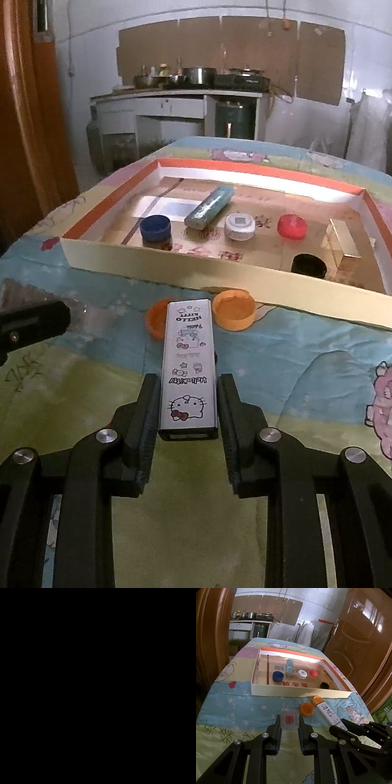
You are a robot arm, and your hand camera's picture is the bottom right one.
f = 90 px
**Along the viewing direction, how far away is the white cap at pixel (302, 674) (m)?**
0.272 m

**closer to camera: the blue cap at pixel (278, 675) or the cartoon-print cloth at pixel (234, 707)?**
The cartoon-print cloth

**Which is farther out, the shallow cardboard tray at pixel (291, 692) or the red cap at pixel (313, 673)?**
The red cap

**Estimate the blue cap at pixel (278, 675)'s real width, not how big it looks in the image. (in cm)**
3.2 cm

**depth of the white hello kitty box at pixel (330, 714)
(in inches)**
6.2 in

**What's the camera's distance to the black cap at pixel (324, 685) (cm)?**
27.3 cm

